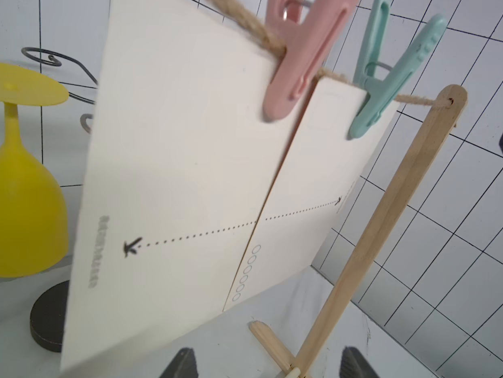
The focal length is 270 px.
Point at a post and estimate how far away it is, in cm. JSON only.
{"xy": [441, 117], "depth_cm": 27.7}
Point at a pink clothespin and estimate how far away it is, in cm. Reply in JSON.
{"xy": [310, 37], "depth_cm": 8.4}
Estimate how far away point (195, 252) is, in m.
0.12
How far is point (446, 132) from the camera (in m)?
0.28
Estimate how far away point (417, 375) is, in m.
0.56
